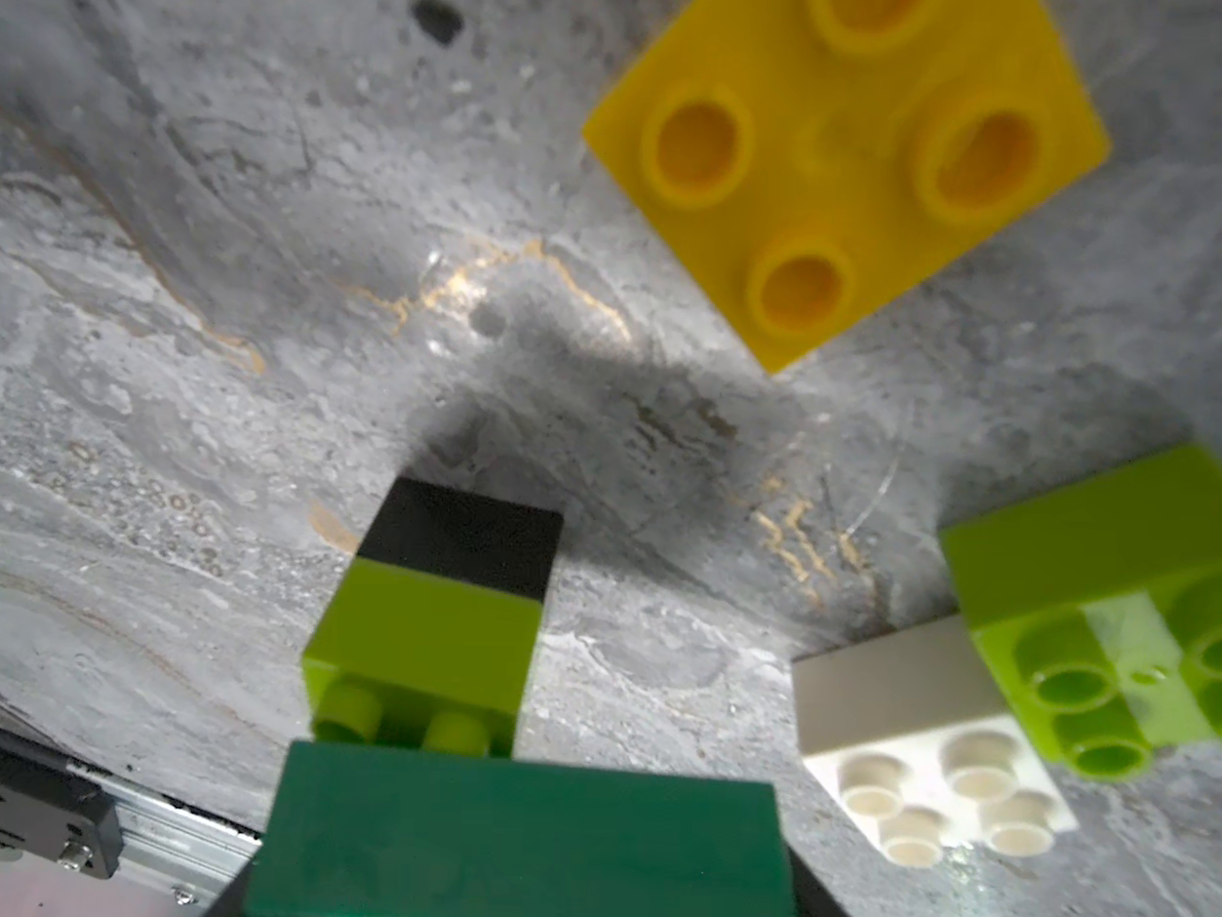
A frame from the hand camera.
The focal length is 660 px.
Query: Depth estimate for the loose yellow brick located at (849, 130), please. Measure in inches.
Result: 2 in
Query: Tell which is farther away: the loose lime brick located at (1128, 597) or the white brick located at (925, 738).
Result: The white brick
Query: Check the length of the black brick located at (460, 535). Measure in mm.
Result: 30 mm
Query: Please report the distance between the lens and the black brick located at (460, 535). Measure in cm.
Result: 11 cm
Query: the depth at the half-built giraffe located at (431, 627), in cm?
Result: 9 cm
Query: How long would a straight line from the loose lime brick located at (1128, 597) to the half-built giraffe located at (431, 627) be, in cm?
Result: 9 cm
